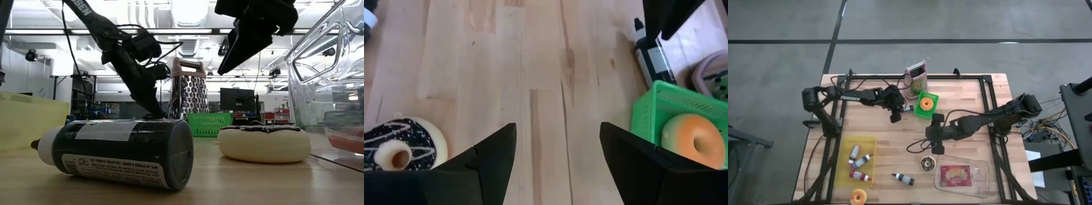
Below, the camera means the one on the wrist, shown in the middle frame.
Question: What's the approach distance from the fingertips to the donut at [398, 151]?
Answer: 50 millimetres

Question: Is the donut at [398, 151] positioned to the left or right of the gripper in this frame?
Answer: left

